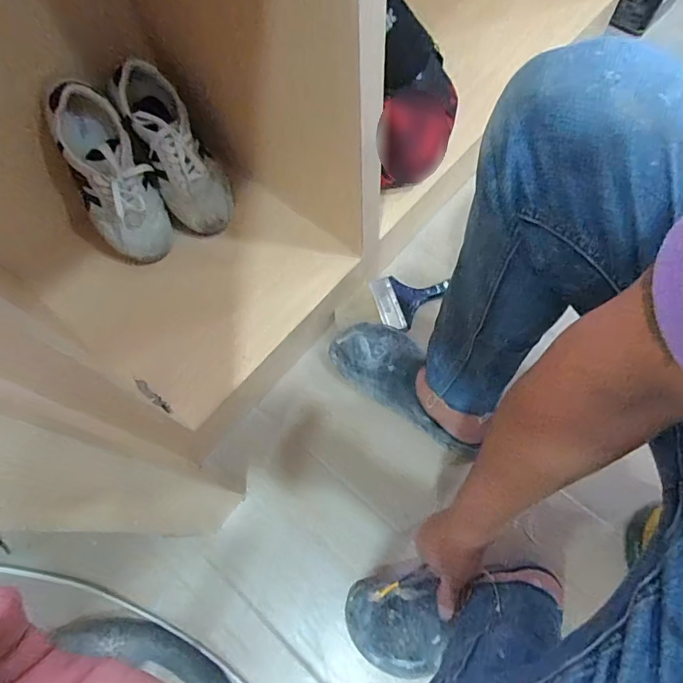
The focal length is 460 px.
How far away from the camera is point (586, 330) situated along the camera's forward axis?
0.977 ft

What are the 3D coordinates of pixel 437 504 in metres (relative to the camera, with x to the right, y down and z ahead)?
(0.138, 0.235, 0.664)

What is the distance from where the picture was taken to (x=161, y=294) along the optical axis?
738 millimetres

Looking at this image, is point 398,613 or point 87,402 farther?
point 87,402

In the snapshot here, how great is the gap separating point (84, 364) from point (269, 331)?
282 mm

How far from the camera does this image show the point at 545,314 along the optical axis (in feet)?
1.447

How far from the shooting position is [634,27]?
1039mm

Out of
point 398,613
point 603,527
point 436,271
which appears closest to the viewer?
point 398,613

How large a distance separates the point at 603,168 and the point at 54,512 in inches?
29.87

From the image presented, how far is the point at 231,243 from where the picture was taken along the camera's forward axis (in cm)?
75.2

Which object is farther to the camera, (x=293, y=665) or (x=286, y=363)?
(x=286, y=363)

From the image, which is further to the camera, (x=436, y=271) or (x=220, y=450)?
(x=436, y=271)

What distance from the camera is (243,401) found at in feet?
2.399

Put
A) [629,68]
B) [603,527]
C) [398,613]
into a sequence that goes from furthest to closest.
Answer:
[603,527] > [398,613] > [629,68]

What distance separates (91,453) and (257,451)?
241mm

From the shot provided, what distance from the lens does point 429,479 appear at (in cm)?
68.7

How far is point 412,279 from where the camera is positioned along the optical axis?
0.832 metres

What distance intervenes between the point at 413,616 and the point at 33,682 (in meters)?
0.523

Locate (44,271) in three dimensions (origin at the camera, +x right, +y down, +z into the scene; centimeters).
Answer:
(-46.8, -11.1, 72.7)

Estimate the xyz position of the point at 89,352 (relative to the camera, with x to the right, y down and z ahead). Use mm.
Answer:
(-383, 16, 701)

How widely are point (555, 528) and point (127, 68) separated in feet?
2.784

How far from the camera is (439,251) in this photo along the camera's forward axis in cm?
83.5

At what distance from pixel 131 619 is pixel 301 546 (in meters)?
0.244
